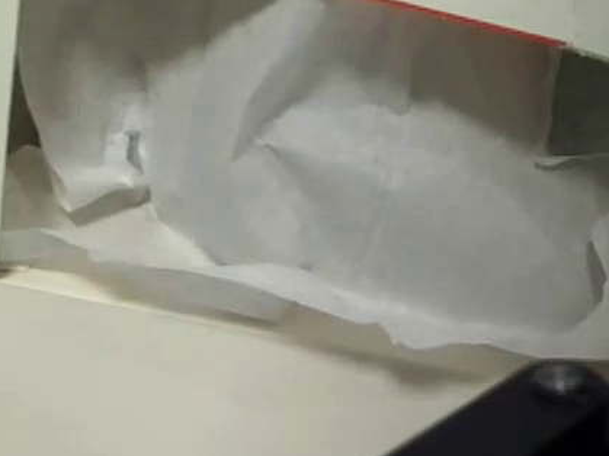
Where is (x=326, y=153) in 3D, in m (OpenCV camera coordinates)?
(0.007, -0.023, 0.332)

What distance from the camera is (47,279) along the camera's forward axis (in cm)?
34.5

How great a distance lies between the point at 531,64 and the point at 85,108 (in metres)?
0.144

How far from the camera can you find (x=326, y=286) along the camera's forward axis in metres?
0.350

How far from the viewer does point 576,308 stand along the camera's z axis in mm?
336

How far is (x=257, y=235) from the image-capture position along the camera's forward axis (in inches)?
13.63

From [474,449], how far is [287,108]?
8.96 inches

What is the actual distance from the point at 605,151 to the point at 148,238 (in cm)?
15.0

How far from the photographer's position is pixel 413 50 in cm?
32.4

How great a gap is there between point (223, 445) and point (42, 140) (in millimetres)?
113

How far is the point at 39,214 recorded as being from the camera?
361 millimetres

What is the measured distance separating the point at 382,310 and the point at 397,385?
0.97 inches

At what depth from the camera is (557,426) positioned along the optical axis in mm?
114

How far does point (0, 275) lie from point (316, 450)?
0.111 meters

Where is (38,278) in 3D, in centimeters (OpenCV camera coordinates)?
(-7.8, 1.5, 34.5)

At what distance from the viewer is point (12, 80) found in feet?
1.019

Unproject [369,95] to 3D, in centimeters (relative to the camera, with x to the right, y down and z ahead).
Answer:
(2.0, -4.1, 32.6)

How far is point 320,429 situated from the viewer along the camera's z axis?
0.354 metres
